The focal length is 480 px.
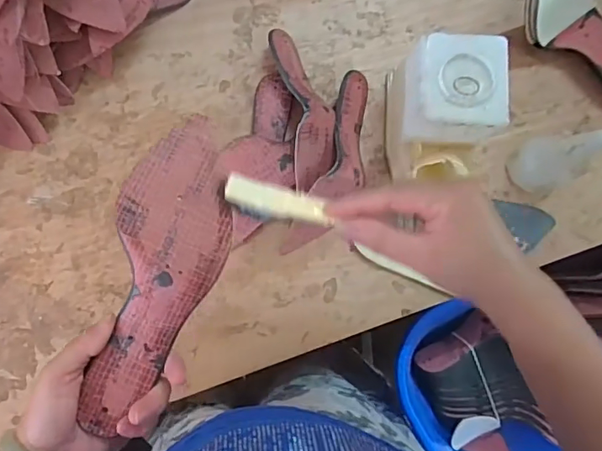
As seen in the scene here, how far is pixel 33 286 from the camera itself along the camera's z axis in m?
0.612

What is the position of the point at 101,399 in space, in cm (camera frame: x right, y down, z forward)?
(-14.9, 13.0, 34.7)

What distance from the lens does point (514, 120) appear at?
2.424ft

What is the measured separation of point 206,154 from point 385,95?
42.2 centimetres

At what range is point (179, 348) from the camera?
2.050 ft

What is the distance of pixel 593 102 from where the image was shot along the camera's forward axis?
2.453 ft

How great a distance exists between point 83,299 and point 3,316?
0.109 metres

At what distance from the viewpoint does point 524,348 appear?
353 millimetres

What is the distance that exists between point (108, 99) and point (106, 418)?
0.476 metres

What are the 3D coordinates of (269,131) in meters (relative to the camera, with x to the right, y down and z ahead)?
(-0.045, -0.128, 0.655)

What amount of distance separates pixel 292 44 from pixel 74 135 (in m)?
0.338

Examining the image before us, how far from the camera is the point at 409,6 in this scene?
736 mm

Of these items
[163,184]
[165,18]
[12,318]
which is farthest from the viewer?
[165,18]

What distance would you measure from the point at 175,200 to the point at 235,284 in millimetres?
329

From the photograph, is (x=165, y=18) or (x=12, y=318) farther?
(x=165, y=18)

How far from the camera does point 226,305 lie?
2.115 feet

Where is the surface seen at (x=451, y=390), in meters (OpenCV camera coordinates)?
(0.260, 0.291, 0.927)

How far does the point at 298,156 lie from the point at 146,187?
1.002ft

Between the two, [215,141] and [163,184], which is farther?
[215,141]

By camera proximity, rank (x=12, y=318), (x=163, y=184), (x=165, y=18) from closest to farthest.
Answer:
(x=163, y=184)
(x=12, y=318)
(x=165, y=18)

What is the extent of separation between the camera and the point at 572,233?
2.375ft

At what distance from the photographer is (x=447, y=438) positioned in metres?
0.861

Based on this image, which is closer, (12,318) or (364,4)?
(12,318)
